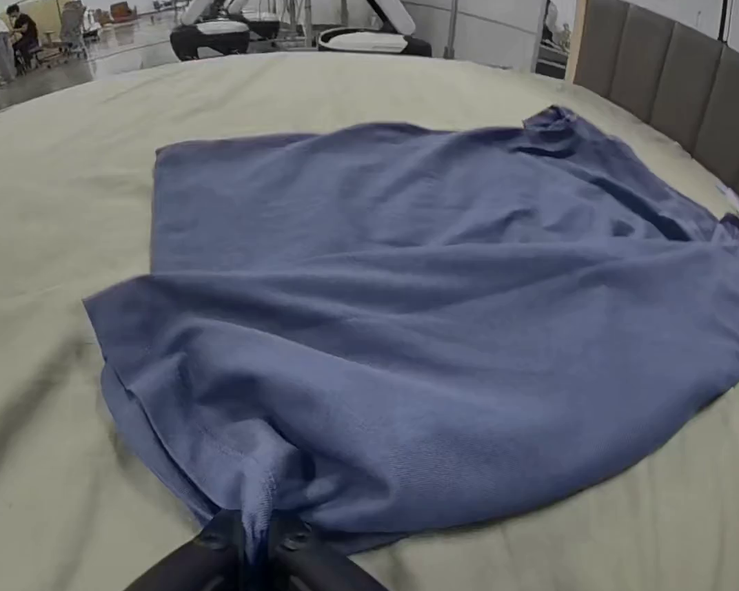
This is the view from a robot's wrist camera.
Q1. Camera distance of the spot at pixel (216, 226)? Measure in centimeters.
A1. 21.8 centimetres

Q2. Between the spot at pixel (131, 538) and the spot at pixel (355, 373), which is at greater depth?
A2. The spot at pixel (355, 373)

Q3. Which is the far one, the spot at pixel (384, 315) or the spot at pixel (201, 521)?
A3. The spot at pixel (384, 315)

